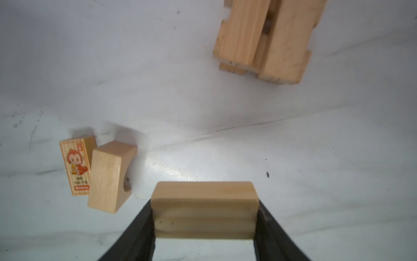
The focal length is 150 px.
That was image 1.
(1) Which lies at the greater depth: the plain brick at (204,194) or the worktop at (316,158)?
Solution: worktop
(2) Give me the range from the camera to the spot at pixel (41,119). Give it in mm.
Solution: 168
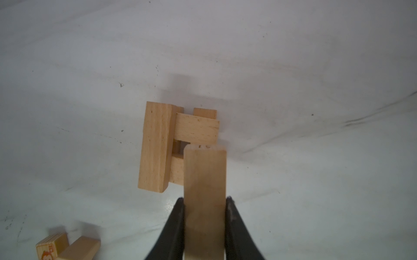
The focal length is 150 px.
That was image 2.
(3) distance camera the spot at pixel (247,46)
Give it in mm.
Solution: 159
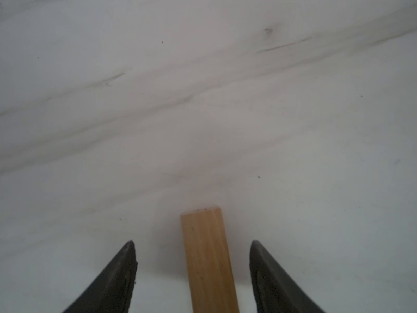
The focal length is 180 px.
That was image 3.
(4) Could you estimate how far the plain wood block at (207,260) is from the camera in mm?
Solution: 99
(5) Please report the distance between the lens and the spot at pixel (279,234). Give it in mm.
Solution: 117
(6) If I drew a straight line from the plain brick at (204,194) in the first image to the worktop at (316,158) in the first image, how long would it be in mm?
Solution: 141
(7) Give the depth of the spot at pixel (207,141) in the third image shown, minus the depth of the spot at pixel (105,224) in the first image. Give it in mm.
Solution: -60
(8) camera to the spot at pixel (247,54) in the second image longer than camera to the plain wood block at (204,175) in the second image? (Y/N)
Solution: Y
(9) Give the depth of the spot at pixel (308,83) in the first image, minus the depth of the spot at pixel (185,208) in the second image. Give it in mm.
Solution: 63
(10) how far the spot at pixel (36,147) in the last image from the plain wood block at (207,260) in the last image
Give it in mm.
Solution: 141
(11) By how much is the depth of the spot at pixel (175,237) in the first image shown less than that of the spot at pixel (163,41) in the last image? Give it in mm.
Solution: 51
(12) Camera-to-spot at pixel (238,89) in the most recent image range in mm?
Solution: 131
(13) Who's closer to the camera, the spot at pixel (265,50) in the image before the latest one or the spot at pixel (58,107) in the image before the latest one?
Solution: spot at pixel (265,50) in the image before the latest one
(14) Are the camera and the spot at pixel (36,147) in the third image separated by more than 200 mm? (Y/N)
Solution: N
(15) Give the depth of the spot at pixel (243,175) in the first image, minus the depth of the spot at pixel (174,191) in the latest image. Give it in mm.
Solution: 45
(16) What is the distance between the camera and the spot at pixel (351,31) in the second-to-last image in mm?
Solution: 146
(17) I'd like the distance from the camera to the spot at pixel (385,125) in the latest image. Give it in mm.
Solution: 131
